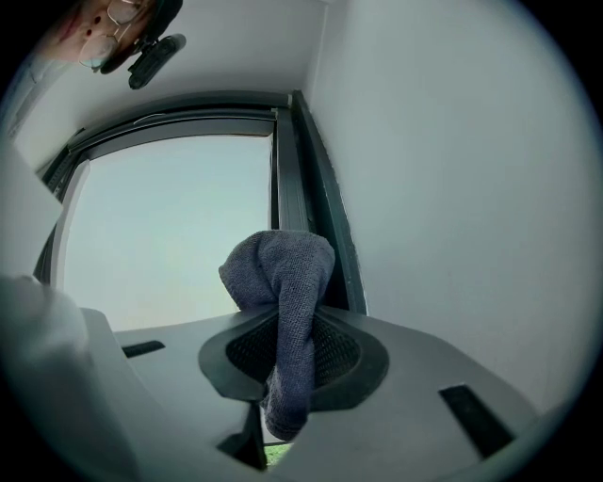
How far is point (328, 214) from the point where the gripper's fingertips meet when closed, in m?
0.094

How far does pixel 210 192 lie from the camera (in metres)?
0.292

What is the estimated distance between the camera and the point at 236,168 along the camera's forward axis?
32.4cm

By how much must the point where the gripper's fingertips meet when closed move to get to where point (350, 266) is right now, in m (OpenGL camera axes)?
(0.051, 0.027, -0.017)

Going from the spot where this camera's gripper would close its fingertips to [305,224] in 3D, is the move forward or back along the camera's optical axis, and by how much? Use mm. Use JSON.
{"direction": "forward", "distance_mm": 49}

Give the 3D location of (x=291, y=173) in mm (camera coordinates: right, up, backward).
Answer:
(-14, 87, -183)

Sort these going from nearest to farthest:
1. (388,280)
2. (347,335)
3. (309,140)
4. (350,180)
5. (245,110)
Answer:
(347,335) < (388,280) < (350,180) < (309,140) < (245,110)

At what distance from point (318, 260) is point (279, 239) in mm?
34

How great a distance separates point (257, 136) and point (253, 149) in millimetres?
48

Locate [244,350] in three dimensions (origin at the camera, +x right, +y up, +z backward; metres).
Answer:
(-0.031, -0.061, -0.062)

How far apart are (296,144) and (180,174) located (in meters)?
0.303

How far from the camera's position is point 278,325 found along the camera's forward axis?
91mm

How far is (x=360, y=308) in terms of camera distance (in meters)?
0.109

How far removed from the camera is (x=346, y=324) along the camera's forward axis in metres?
0.073

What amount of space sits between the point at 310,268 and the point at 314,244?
19 mm

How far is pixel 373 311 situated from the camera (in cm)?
10.2

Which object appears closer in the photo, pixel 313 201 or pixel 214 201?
pixel 313 201

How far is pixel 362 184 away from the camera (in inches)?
4.65

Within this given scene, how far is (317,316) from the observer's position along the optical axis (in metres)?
0.087

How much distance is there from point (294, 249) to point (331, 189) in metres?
0.091

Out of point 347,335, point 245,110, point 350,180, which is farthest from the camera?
point 245,110

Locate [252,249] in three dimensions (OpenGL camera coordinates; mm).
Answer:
(-39, -9, -107)

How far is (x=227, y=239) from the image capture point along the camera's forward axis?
276 mm

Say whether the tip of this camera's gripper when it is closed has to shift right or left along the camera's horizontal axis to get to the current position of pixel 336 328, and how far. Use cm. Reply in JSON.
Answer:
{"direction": "right", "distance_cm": 2.7}

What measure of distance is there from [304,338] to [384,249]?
0.282 ft

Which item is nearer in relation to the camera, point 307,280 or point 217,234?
point 307,280
